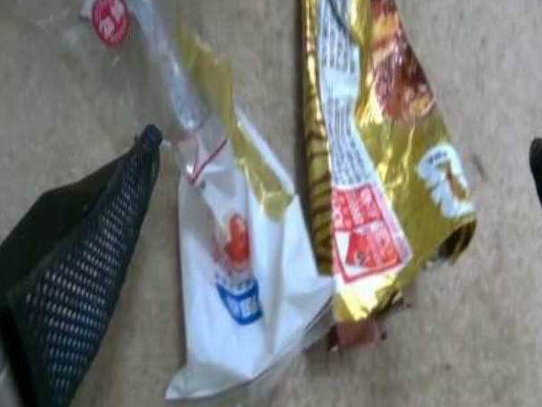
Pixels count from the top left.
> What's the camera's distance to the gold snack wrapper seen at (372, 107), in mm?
The gold snack wrapper seen at (372, 107) sits about 207 mm away.
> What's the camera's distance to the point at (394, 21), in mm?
The point at (394, 21) sits about 222 mm away.
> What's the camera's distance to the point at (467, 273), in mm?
The point at (467, 273) sits about 222 mm away.
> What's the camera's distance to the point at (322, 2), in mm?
The point at (322, 2) sits about 205 mm away.
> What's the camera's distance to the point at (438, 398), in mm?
The point at (438, 398) sits about 193 mm away.
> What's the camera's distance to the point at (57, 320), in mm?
The point at (57, 320) sits about 84 mm away.
